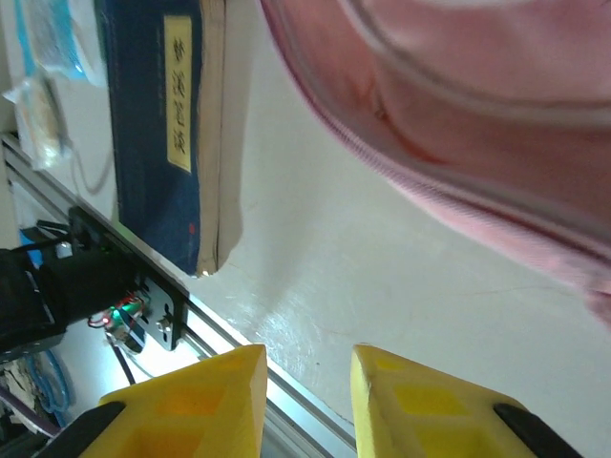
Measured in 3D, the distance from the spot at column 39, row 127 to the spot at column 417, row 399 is 18.7 inches.
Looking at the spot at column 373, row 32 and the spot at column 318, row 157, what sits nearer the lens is the spot at column 373, row 32.
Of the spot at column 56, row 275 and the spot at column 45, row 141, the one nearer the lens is the spot at column 56, row 275.
